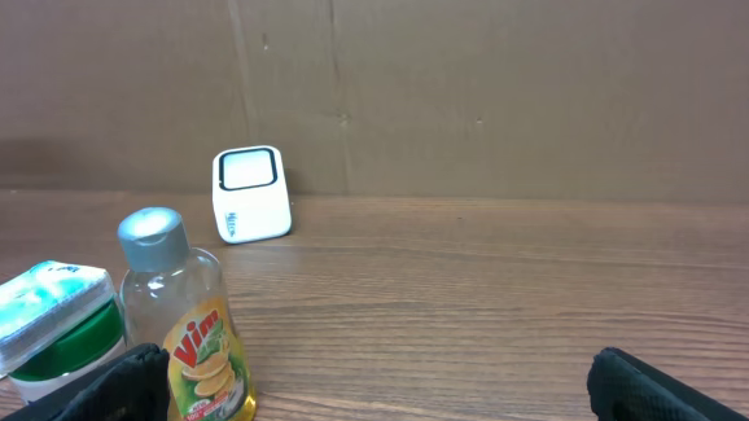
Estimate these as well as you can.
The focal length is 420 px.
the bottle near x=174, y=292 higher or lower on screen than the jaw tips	higher
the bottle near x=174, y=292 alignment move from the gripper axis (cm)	left 12 / down 6
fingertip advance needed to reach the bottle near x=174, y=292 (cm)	12
